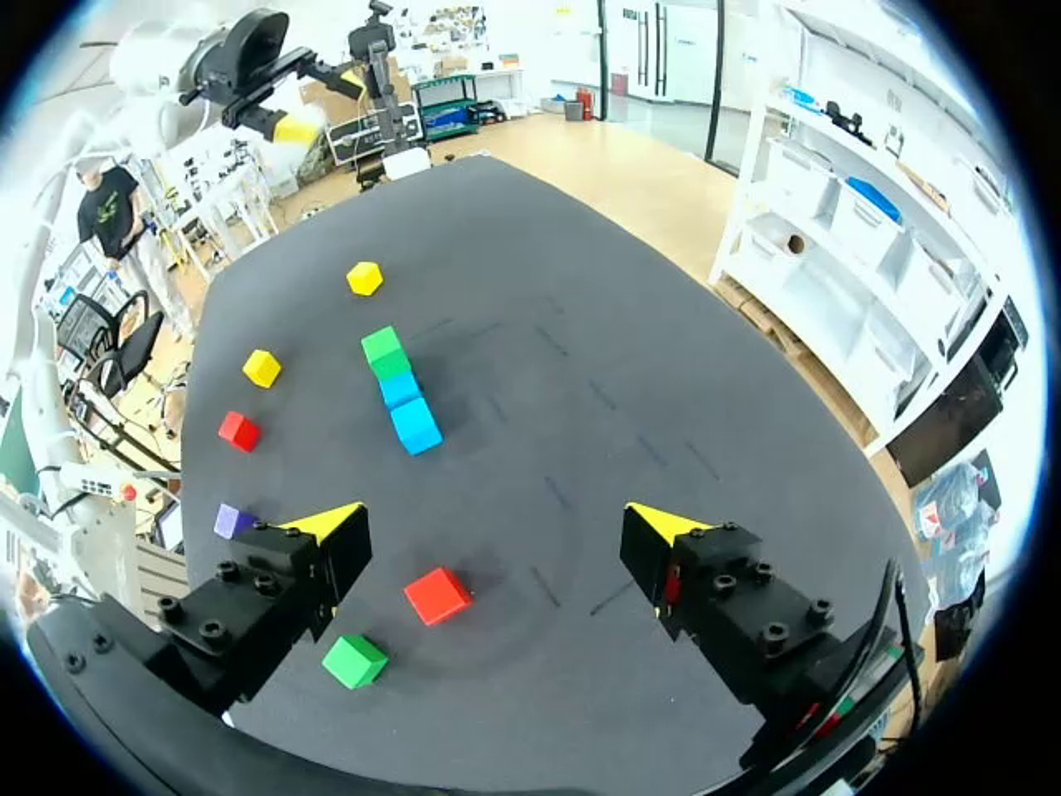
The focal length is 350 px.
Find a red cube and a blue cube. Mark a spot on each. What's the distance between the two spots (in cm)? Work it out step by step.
Red cube: at (436, 596), depth ≈ 19.0 cm
Blue cube: at (415, 423), depth ≈ 26.5 cm
Gap across the image ≈ 10.7 cm
Depth gap = 26.5 - 19.0 = 7.5 cm
Straight-line distance = √(gap across the image² + depth gap²) = √(10.7² + 7.5²) = 13.1 cm
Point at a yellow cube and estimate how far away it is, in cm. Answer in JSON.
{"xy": [262, 365], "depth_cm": 32.4}
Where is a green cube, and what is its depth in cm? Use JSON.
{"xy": [385, 352], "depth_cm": 27.1}
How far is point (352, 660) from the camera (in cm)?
16.0
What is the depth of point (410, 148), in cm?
232.1
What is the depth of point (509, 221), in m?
0.479
